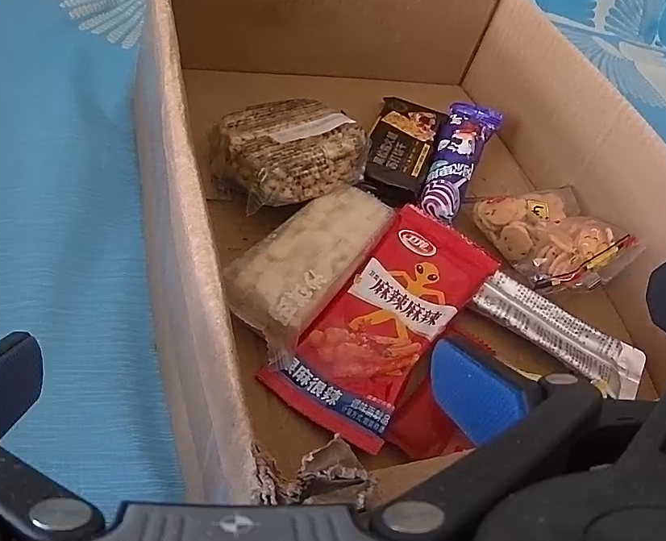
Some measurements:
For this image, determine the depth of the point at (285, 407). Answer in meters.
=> 0.286 m.
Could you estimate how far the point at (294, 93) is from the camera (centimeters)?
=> 43.0 cm.
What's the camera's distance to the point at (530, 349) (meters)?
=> 0.322 m.
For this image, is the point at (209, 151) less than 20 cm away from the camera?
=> No.
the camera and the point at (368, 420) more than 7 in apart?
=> Yes.
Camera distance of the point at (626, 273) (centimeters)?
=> 36.5 cm.
